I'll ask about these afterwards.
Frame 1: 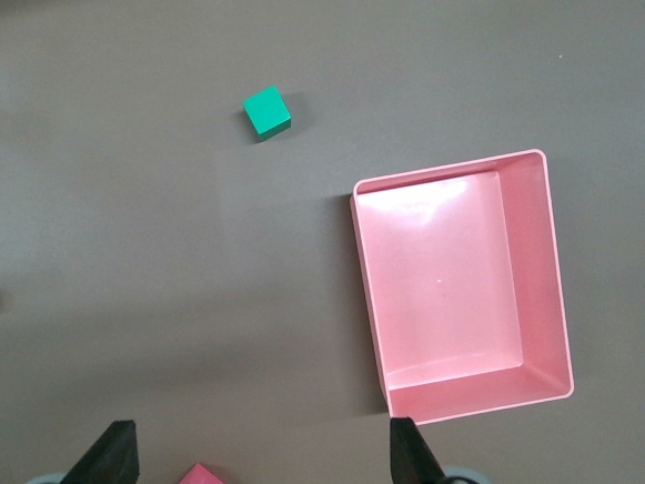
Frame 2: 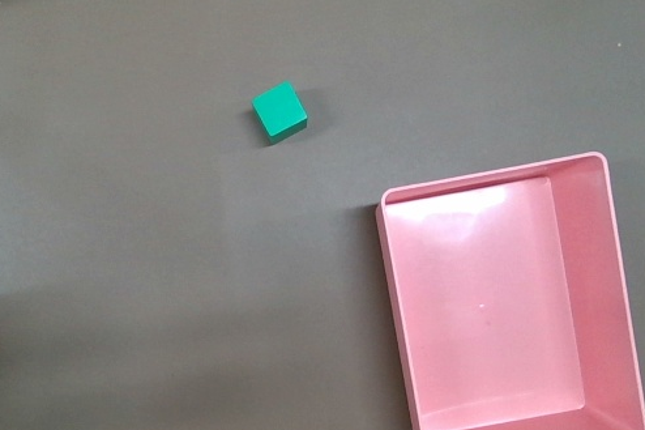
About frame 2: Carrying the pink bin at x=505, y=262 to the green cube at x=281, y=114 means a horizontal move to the left in the frame.
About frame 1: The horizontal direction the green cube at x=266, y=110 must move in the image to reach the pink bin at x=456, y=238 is right.
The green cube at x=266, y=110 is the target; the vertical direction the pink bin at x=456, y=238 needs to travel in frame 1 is up.
